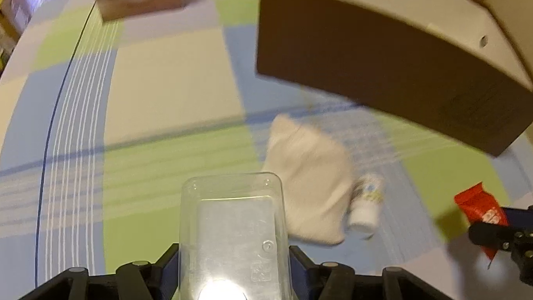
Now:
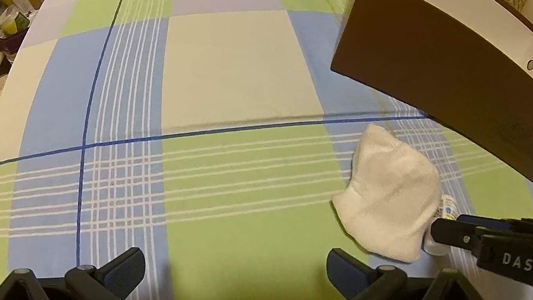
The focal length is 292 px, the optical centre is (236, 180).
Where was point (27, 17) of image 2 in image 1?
[10, 55]
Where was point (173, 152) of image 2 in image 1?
[111, 160]
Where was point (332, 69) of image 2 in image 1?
[258, 73]
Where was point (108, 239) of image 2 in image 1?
[59, 236]
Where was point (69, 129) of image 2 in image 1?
[35, 147]
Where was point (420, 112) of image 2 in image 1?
[352, 101]
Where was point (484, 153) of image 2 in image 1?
[429, 134]
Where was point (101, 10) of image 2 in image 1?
[63, 46]
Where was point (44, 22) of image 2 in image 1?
[18, 60]
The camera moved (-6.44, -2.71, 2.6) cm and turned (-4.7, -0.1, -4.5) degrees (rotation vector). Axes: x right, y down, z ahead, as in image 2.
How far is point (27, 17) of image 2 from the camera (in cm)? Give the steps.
Match in image 1: (10, 55)
Lens distortion: too large to triangulate
Depth: about 62.9 cm
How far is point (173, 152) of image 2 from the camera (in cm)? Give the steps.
Match in image 1: (111, 160)
Lens distortion: too large to triangulate
Depth: about 23.1 cm
